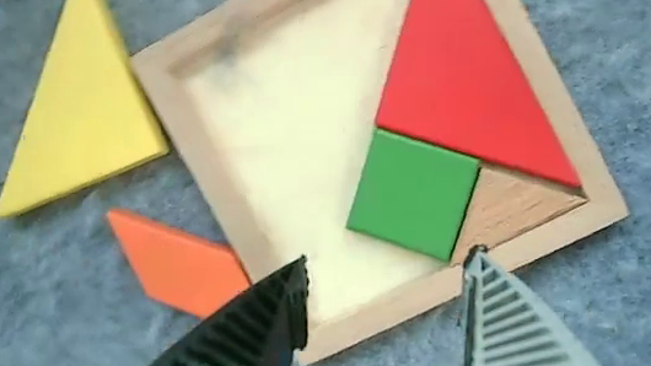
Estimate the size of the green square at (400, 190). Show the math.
Actual size ≈ 3.6 cm
Edge pixels: (361, 178), (465, 211)
Size in pixels = √((465 − 361)² + (211 − 178)²) = 109 px
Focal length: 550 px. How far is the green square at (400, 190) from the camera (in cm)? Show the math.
Depth = focal length × actual size / size in pixels = 550 × 3.6 / 109 = 18.2 cm
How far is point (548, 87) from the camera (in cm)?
17.5
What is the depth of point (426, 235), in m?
0.182
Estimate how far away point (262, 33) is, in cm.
18.9
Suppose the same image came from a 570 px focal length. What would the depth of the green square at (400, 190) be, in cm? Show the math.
Depth = focal length × actual size / size in pixels = 570 × 3.6 / 109 = 18.8 cm
